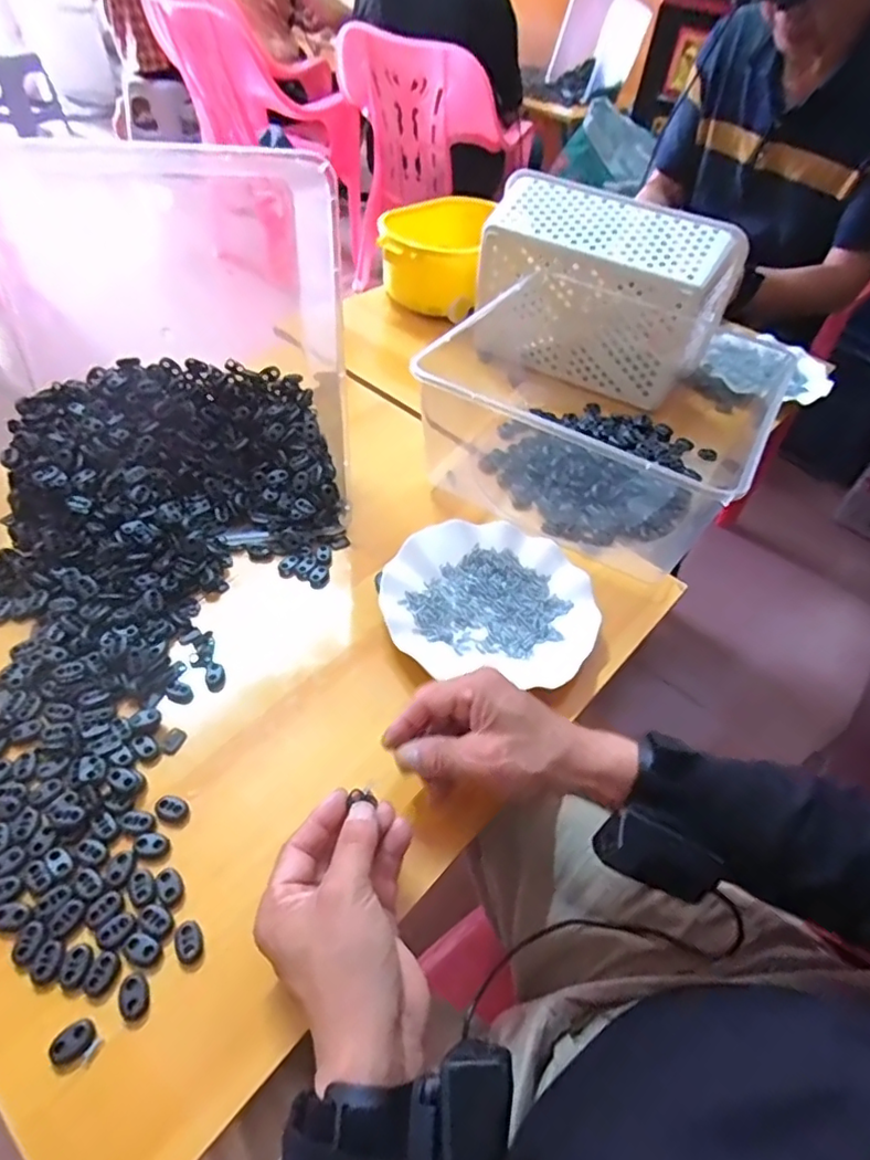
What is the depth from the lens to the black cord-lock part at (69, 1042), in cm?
32.6
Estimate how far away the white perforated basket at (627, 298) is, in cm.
77.6
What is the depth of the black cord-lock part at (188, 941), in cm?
36.1
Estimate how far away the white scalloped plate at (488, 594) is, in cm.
54.4
